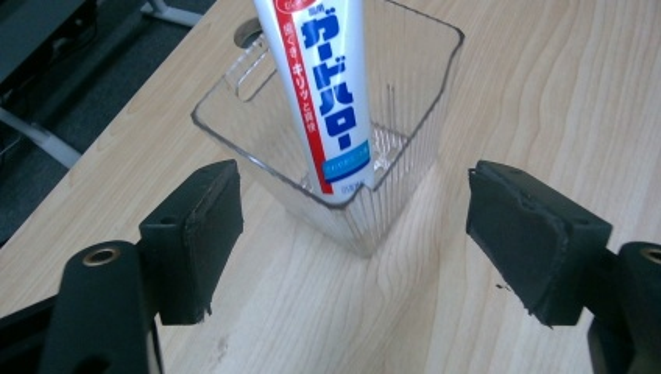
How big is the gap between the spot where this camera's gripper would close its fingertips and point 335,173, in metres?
0.081

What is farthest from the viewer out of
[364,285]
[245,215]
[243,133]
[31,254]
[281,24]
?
[31,254]

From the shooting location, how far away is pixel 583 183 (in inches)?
8.72

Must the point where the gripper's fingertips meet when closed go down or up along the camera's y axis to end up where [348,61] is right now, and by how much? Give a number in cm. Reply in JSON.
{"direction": "up", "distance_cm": 6.3}

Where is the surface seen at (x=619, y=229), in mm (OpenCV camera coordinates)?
(177, 26, 205)

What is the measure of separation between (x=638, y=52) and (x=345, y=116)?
0.807ft

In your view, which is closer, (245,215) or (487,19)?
(245,215)

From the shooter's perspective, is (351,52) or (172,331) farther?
(172,331)

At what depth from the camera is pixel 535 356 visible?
7.38 inches

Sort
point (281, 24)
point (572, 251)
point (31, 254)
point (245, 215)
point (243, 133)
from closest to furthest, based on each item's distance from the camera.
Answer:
point (572, 251) → point (281, 24) → point (243, 133) → point (245, 215) → point (31, 254)

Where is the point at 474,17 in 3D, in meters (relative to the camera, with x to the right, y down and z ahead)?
(0.130, -0.153, 0.304)

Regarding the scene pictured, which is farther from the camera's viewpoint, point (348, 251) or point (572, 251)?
point (348, 251)

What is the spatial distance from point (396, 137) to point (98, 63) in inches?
71.15

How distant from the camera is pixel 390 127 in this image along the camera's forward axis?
0.263 m

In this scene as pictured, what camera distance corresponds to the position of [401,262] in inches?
8.88

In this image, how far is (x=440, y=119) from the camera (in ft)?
0.643

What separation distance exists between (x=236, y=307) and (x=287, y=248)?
0.177 ft

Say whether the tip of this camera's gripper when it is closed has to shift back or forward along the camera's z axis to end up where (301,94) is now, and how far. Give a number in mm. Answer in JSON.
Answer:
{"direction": "forward", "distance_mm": 56}

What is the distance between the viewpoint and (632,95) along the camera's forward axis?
0.240 m

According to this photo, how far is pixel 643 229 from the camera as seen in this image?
20.2 cm

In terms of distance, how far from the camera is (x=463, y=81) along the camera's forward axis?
0.277 meters

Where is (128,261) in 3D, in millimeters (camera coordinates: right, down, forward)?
(-39, 14, 66)

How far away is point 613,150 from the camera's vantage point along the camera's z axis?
227 mm

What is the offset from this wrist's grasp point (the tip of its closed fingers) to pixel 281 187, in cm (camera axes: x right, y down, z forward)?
(-3.4, -0.2, 5.7)

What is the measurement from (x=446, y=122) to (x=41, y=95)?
6.425 ft

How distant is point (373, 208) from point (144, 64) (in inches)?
65.56

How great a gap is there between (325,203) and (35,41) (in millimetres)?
1856
